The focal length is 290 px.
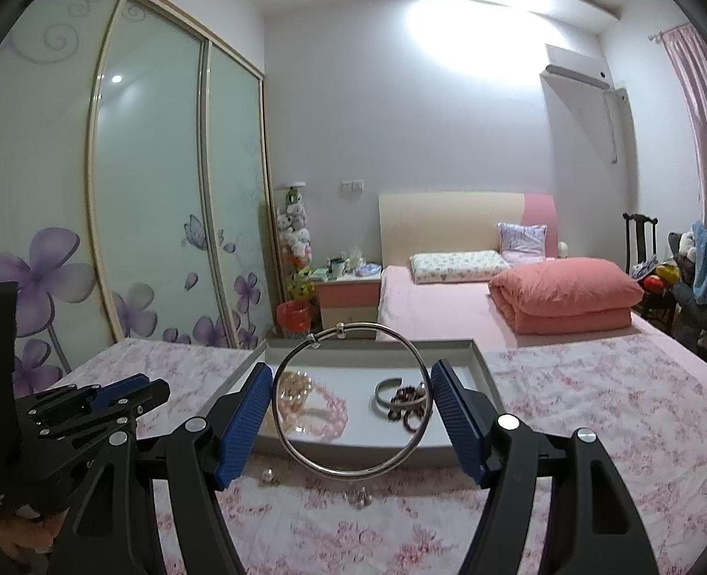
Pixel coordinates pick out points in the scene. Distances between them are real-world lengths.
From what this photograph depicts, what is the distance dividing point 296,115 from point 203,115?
953 mm

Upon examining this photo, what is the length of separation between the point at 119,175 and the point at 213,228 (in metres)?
0.688

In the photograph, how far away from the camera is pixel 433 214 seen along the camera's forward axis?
2046 mm

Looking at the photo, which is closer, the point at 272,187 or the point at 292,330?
the point at 292,330

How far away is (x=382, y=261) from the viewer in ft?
7.181

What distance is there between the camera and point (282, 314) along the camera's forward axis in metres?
2.013

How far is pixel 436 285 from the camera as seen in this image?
171.2 cm

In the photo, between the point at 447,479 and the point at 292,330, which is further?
the point at 292,330

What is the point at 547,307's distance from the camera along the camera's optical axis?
943mm

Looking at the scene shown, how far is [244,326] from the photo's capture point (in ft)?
5.910

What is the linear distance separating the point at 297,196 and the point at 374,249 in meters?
0.720

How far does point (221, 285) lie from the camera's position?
1562mm

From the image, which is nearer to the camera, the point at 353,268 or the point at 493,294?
the point at 493,294

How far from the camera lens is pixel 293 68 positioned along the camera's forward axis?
6.289ft

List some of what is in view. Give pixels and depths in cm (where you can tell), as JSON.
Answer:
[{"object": "tray", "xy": [481, 368], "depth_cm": 33.9}, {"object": "silver charm", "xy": [360, 498], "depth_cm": 19.7}, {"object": "large thin silver hoop", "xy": [419, 437]}, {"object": "pearl earring", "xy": [269, 477], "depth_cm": 21.7}]

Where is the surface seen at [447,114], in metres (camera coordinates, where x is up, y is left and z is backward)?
(1.344, -0.726, -1.879)

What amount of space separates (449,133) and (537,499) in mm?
2303

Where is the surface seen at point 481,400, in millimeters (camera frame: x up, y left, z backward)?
(-38, -44, -86)
